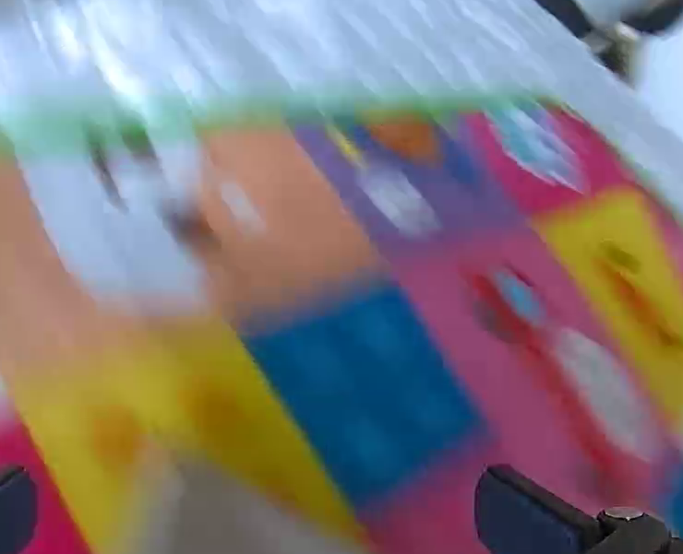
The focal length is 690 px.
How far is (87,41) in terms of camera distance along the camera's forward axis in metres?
0.331

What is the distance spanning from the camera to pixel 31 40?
311mm

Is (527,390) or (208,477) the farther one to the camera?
(527,390)

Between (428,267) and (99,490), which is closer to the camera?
(99,490)

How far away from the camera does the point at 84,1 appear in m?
0.355

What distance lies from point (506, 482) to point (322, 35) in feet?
1.343

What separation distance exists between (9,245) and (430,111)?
0.325 meters

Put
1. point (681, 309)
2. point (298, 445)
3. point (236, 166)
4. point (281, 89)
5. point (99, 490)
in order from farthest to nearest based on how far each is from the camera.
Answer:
point (681, 309)
point (281, 89)
point (236, 166)
point (298, 445)
point (99, 490)

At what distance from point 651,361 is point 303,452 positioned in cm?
33.3

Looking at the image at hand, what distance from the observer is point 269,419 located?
253 mm

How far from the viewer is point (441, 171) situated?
0.432 metres

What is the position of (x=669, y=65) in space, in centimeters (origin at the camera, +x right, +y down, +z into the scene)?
(96.9, -61.4, 178.6)

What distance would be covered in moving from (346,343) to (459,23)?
0.489 metres

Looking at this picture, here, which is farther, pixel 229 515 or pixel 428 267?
pixel 428 267

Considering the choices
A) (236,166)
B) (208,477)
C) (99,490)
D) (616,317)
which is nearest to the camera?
(99,490)

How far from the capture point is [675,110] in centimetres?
182.8

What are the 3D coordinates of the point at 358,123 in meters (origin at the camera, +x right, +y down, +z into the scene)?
(0.011, -0.092, 0.409)

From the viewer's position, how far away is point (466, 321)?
13.92 inches

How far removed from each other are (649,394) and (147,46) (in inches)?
15.43

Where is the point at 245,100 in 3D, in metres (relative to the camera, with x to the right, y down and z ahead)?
(-0.051, -0.097, 0.366)

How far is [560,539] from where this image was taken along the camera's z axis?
4.08 inches

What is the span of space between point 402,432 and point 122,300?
0.128 metres

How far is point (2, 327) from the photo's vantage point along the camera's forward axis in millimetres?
210
